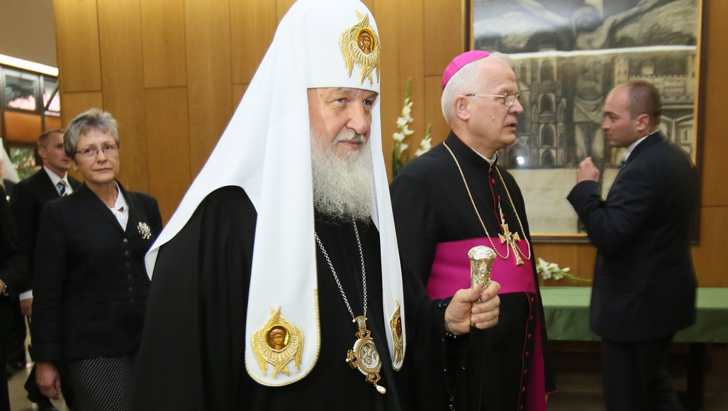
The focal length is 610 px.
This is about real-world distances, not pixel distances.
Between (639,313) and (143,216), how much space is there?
2.56 m

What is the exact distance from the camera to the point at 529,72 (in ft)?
16.2

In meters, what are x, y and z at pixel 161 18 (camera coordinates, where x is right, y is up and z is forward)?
(-1.76, 1.62, 5.28)

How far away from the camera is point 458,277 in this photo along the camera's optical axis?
2.47 metres

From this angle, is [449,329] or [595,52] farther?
[595,52]

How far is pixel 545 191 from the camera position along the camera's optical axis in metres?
4.98

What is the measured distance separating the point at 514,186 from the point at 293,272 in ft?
5.68

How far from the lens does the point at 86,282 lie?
109 inches

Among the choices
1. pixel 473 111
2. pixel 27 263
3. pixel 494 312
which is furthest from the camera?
pixel 27 263

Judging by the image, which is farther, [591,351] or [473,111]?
[591,351]

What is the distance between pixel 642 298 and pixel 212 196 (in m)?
2.53

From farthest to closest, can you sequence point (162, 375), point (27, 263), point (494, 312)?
point (27, 263)
point (494, 312)
point (162, 375)

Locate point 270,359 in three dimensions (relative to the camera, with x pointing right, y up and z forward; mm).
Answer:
(-214, -351, 1383)

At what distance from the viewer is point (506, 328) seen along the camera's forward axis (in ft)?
7.98

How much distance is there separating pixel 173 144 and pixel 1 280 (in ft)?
7.70

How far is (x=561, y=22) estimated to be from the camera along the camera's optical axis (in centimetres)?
487

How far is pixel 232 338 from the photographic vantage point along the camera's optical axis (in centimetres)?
141

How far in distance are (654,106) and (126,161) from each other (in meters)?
4.22

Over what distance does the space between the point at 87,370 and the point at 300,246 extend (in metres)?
1.84

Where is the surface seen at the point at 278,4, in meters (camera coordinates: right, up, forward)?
(-0.72, 1.69, 5.16)

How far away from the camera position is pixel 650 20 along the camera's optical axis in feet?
15.7

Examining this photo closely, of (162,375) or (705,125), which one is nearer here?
(162,375)

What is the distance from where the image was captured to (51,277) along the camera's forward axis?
2729 millimetres
